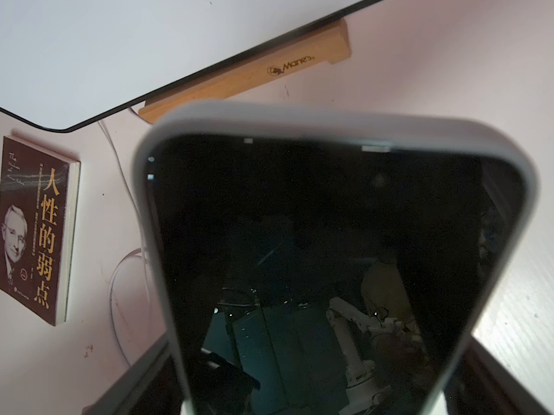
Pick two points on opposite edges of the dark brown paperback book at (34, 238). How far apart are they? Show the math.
True span ≈ 21.4 cm
Edge pixels: (29, 309), (42, 147)
Span in the image = √((42 - 29)² + (309 - 147)²) = 163 px
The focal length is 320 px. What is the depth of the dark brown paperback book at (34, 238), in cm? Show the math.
Distance from the camera = focal length × true span / span in the image = 320 × 21.4 / 163 = 42.0 cm
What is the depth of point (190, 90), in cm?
26.1
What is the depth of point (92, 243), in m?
0.40
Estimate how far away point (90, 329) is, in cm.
41.4
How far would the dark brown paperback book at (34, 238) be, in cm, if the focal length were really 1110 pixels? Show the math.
Distance from the camera = focal length × true span / span in the image = 1110 × 21.4 / 163 = 145.7 cm
